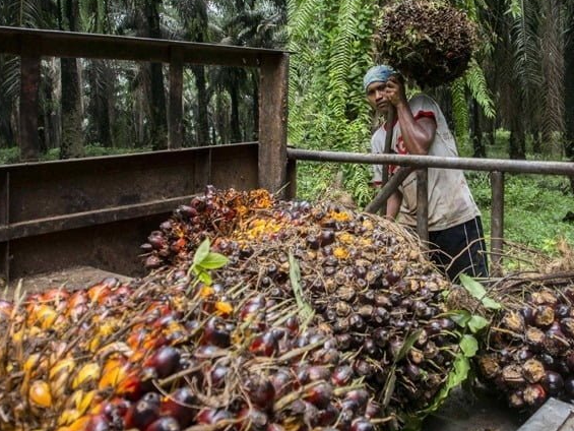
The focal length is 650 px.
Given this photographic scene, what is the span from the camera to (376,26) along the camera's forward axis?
337 centimetres

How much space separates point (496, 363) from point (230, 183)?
157 centimetres

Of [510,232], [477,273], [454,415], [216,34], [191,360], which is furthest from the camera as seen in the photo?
[216,34]

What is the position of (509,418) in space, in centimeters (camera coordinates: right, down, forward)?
(71, 65, 208)

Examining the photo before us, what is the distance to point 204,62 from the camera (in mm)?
2975

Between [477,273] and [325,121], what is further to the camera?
[325,121]

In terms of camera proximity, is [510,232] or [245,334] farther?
[510,232]

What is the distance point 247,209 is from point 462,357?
108 cm

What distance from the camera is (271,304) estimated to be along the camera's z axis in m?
1.52

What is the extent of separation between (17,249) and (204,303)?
1242mm

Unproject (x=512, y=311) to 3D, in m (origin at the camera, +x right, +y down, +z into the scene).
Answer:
(0.73, 0.31, 2.09)

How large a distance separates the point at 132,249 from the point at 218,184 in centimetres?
55

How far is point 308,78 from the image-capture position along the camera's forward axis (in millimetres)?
5386

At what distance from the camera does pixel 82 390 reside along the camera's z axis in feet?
3.38

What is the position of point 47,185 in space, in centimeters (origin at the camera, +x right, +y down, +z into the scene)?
(-87, -11, 237)

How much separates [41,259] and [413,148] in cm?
180

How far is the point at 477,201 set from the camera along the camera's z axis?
11.1 metres

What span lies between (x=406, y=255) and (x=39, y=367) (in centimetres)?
144

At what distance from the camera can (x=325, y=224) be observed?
2.31 metres

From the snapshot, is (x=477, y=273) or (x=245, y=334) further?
(x=477, y=273)

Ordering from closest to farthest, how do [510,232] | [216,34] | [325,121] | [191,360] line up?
[191,360], [325,121], [510,232], [216,34]

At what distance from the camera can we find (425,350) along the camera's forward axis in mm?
1843

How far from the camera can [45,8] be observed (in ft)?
52.7
